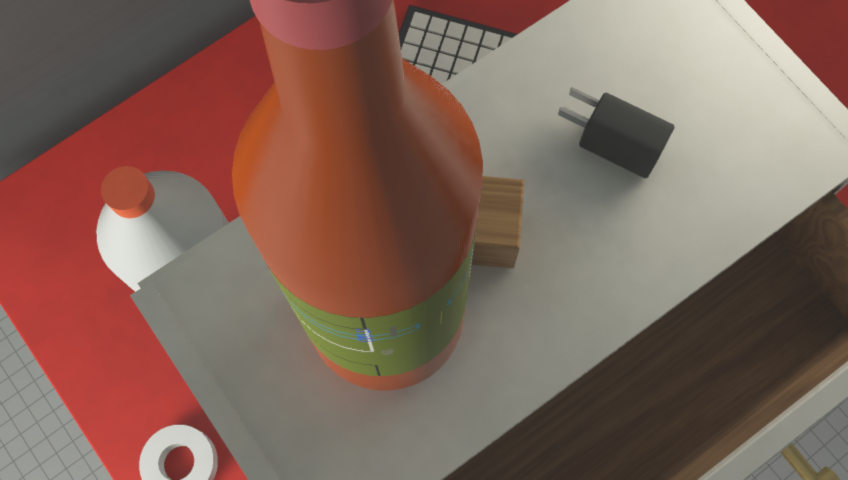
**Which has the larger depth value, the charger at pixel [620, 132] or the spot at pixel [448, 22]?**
The spot at pixel [448, 22].

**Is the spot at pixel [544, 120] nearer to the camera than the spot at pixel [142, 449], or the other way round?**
The spot at pixel [544, 120].

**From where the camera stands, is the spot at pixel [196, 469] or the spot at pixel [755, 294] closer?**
The spot at pixel [755, 294].

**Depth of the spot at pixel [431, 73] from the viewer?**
About 96.0cm.

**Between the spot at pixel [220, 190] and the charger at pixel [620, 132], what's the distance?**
About 56.0cm.

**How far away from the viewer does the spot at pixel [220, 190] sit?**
About 93.7cm.

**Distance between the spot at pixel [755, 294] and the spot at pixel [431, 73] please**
About 47.9cm.

